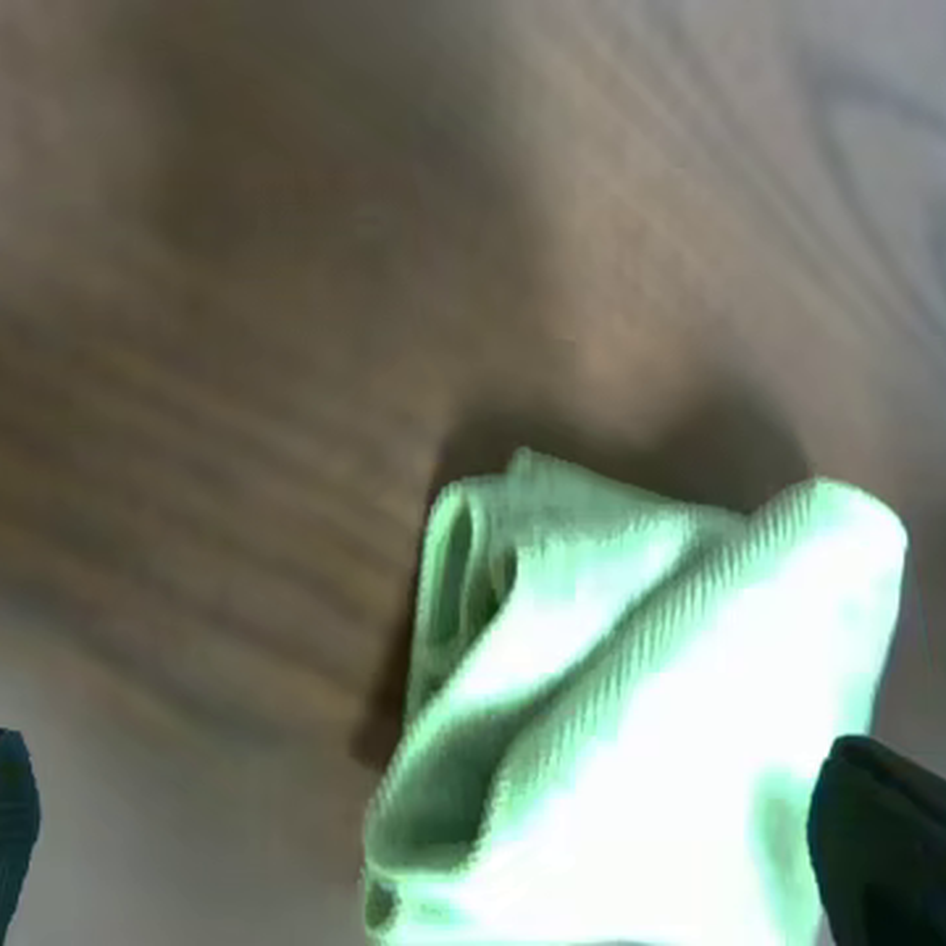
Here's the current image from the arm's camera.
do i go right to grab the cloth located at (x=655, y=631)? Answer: Yes.
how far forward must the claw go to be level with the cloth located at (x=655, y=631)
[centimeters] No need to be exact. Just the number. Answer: 8
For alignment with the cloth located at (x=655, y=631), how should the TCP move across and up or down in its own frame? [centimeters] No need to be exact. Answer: right: 5, down: 4
